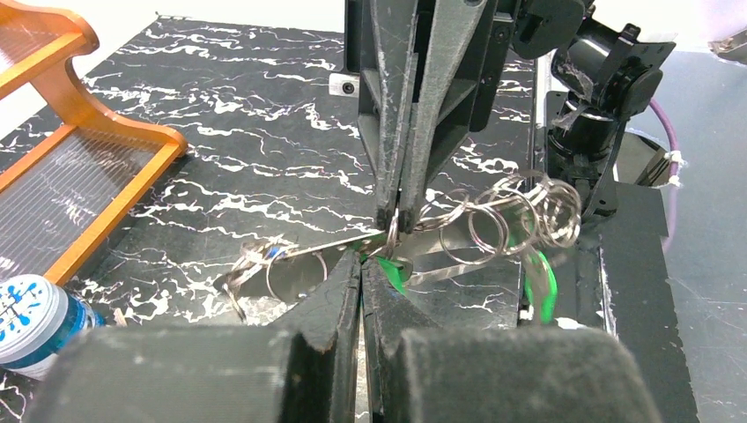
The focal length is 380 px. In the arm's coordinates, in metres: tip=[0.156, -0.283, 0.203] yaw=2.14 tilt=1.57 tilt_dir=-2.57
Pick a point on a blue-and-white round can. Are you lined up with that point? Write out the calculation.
Blue-and-white round can: pixel (45, 316)
Going straight down, the gripper lands at: (375, 393)
Gap right in the image: about -0.243 m
Gap up in the image: about 0.039 m
Image right, in the arm's axes = (cos(yaw), sin(yaw)) = (cos(2.14), sin(2.14)) = (-0.539, 0.842)
Image up, in the arm's axes = (-sin(yaw), cos(yaw)) = (-0.842, -0.539)
Move = gap right * image right + gap up * image up = -0.243 * (-0.539, 0.842) + 0.039 * (-0.842, -0.539) = (0.098, -0.226) m
Goal = tip + move = (0.156, -0.283) + (0.098, -0.226) = (0.254, -0.509) m
Length of the move = sqrt(0.098^2 + (-0.226)^2) = 0.246 m
Lined up (within 0.02 m)? 0.246 >= 0.02, so no
